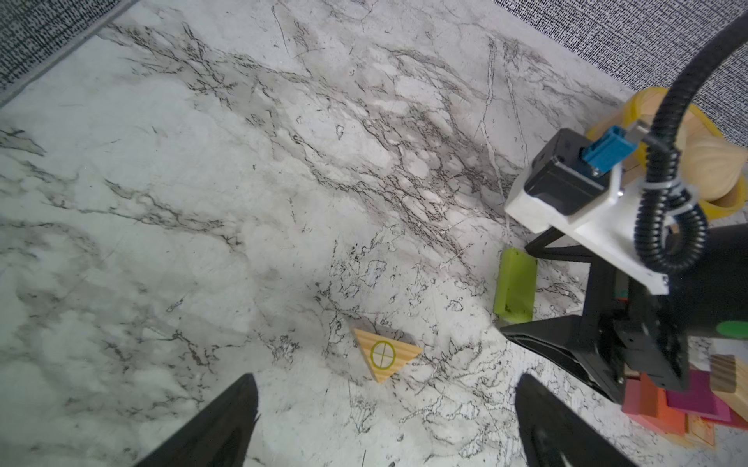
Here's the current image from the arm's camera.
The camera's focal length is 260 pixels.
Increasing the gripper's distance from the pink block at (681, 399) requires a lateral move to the left.
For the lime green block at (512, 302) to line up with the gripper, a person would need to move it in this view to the left.
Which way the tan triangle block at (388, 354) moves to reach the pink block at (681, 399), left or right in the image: right.
